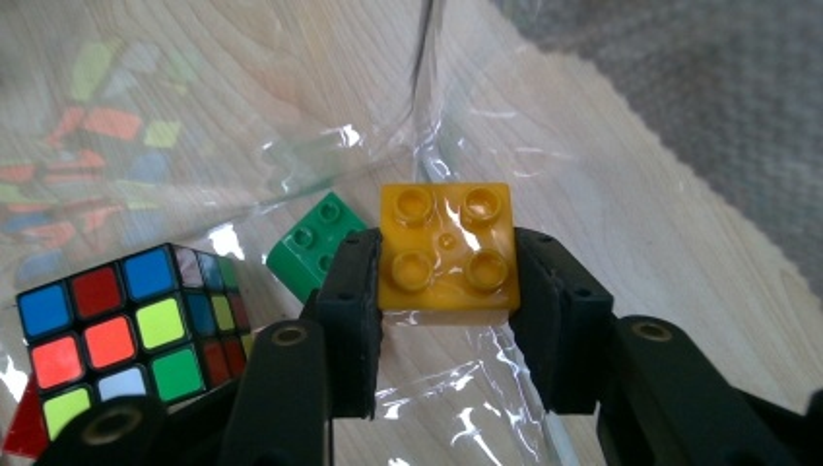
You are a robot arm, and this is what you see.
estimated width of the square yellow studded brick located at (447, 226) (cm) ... 3
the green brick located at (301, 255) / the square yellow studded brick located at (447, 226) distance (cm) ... 11
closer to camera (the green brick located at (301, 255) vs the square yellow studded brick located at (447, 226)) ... square yellow studded brick
